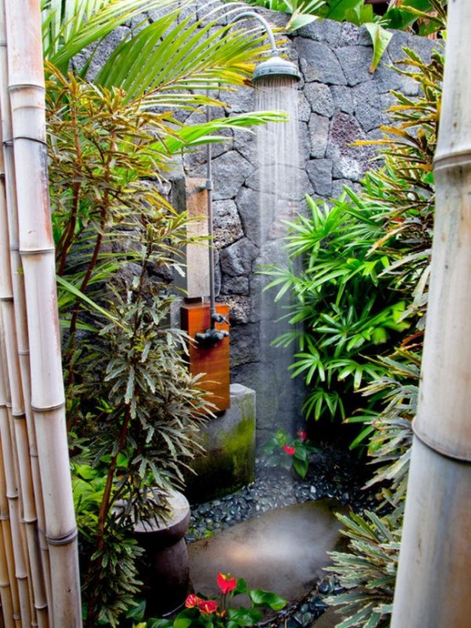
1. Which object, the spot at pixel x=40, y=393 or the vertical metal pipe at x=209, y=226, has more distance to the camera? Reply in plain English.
Between the spot at pixel x=40, y=393 and the vertical metal pipe at x=209, y=226, the more distant from the lens is the vertical metal pipe at x=209, y=226.
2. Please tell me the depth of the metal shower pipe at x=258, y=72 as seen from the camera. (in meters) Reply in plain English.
The metal shower pipe at x=258, y=72 is at a depth of 2.50 m.
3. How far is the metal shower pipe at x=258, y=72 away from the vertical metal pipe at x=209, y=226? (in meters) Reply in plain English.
Straight-line distance, the metal shower pipe at x=258, y=72 to the vertical metal pipe at x=209, y=226: 0.64 m.
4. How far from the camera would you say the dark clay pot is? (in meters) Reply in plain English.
In this image, the depth of the dark clay pot is roughly 2.32 m.
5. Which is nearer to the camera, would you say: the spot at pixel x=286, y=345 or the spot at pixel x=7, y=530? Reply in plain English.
Between the spot at pixel x=286, y=345 and the spot at pixel x=7, y=530, the one more in the foreground is the spot at pixel x=7, y=530.
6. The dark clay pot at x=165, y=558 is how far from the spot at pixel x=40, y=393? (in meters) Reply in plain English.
The spot at pixel x=40, y=393 and the dark clay pot at x=165, y=558 are 0.95 m apart.
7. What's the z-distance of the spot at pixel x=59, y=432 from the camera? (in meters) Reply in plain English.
The spot at pixel x=59, y=432 has a depth from the camera of 1.71 m.
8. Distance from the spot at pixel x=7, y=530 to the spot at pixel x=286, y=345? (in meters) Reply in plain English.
Between the spot at pixel x=286, y=345 and the spot at pixel x=7, y=530, the distance is 1.90 m.
